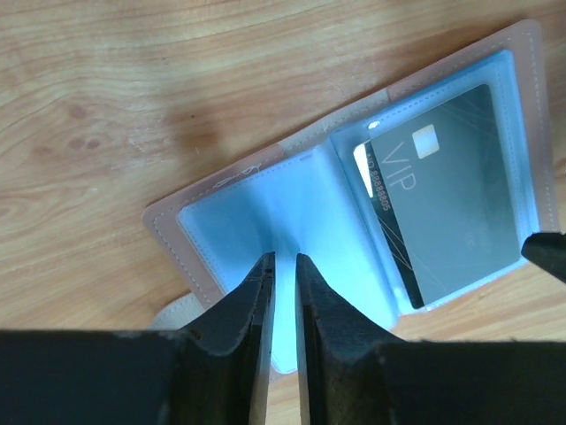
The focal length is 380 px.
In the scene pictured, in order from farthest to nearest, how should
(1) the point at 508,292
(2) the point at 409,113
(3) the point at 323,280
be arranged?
(1) the point at 508,292, (2) the point at 409,113, (3) the point at 323,280

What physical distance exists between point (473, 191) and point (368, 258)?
5.0 cm

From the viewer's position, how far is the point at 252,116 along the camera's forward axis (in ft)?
0.451

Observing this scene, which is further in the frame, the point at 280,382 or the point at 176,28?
the point at 280,382

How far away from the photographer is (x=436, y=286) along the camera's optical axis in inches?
6.63

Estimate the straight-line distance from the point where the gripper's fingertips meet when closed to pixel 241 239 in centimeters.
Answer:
1.9

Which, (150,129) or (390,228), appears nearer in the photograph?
(150,129)

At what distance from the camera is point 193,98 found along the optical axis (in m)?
0.132

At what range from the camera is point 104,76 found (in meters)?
0.125

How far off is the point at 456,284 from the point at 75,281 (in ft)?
0.531

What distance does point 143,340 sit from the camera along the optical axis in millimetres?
33

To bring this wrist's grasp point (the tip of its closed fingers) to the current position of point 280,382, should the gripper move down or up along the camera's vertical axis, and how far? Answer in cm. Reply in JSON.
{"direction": "down", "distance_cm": 6.8}

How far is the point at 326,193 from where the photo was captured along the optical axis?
14.8cm

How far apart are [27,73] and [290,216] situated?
100mm

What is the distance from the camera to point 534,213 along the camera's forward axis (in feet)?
0.550

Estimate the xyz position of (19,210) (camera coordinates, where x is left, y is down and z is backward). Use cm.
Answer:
(9.5, -0.1, -13.8)

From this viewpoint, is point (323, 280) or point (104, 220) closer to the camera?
point (323, 280)

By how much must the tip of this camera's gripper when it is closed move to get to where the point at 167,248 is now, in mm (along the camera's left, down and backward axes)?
(47, -5, -3)

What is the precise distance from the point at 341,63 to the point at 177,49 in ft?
0.184

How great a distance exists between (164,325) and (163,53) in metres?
0.111

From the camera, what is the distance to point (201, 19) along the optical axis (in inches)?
4.82

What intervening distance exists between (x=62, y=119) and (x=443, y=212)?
145 millimetres

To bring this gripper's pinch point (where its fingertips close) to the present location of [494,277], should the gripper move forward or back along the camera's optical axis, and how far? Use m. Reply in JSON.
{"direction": "forward", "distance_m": 0.024}

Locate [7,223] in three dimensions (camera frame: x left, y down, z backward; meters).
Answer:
(0.100, 0.004, -0.139)

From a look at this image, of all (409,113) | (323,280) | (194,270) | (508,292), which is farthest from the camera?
(508,292)

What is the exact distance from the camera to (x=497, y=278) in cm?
18.8

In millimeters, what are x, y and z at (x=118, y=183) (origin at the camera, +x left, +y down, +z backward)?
(60, -10, -140)
